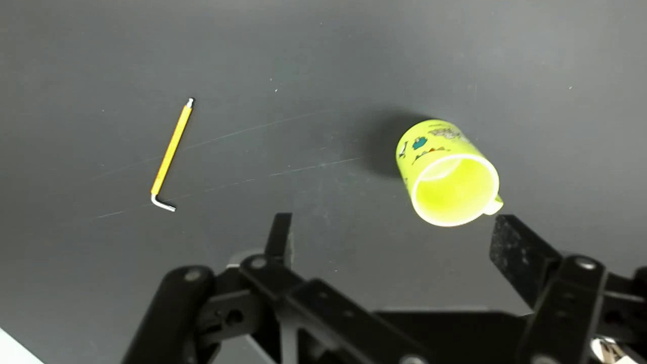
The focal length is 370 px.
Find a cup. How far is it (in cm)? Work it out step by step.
Position in the image: (450, 176)
Edge pixels: (428, 119), (467, 222)
Size in pixels = sqrt((467 - 428)**2 + (222 - 119)**2) = 110 px
Real size ~ 12.2 cm
Distance from the camera = focal length * real size / size in pixels = 370 * 12.2 / 110 = 41.0 cm
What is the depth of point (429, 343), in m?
0.085
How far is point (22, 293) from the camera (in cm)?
56.9
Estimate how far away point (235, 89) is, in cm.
41.4
